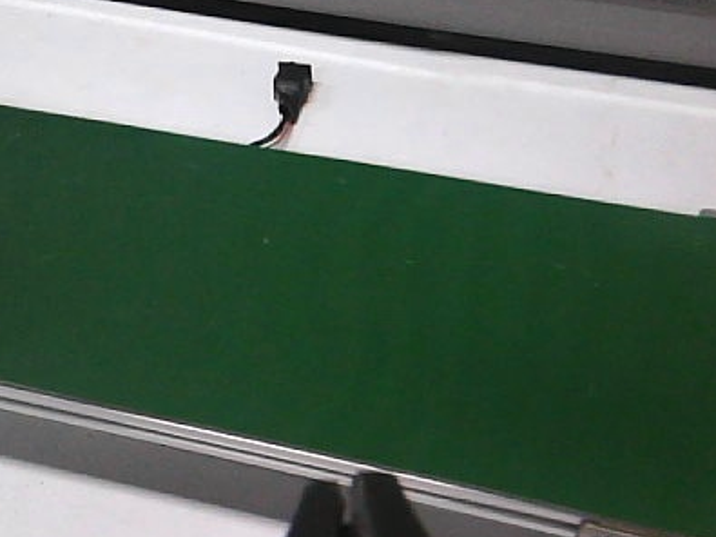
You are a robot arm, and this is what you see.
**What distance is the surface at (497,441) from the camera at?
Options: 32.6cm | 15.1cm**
32.6cm

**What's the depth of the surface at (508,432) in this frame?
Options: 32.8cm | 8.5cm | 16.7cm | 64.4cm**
32.8cm

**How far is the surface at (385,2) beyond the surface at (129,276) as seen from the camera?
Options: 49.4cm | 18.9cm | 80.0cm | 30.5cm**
18.9cm

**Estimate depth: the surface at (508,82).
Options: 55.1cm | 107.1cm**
55.1cm

